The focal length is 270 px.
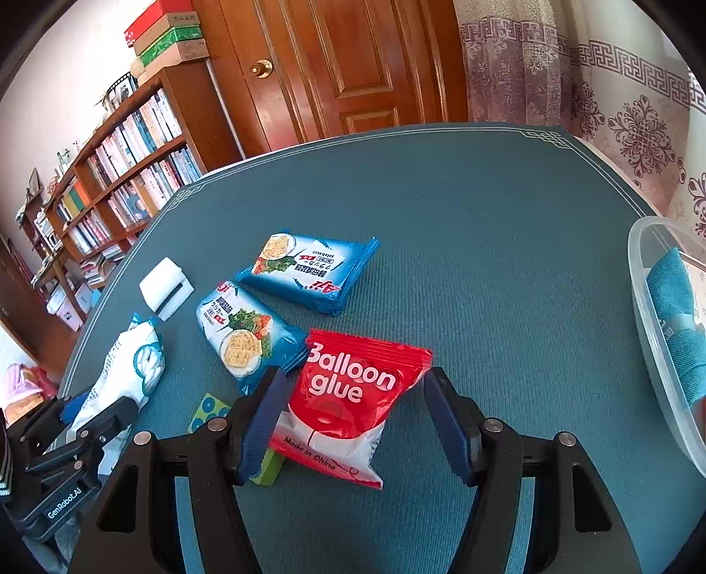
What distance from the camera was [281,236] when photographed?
20.0 cm

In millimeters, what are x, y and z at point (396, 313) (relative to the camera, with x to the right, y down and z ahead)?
(26, 9, 163)

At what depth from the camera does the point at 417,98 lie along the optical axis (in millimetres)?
693

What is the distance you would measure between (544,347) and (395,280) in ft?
0.346

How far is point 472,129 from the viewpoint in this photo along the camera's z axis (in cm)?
32.7

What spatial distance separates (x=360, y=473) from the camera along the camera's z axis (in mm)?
95

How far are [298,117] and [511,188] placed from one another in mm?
838

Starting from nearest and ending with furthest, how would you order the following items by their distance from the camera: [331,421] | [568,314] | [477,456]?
[477,456] < [331,421] < [568,314]

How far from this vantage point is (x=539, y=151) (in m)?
0.261

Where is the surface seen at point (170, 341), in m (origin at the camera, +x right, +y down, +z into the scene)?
(-0.157, 0.036, 0.193)

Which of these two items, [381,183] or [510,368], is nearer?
[510,368]

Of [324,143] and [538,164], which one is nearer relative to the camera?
[538,164]

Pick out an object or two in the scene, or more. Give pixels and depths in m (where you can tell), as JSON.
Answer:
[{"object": "clear plastic bin", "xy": [640, 282]}, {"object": "red balloon glue packet", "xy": [353, 398], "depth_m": 0.107}, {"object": "tabletop", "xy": [486, 211], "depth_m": 0.203}]

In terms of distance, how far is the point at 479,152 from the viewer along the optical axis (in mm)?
273

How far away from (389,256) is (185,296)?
0.612ft

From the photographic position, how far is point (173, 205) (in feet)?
1.357

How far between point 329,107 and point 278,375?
92.8 centimetres

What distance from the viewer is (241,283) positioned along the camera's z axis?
0.206 meters
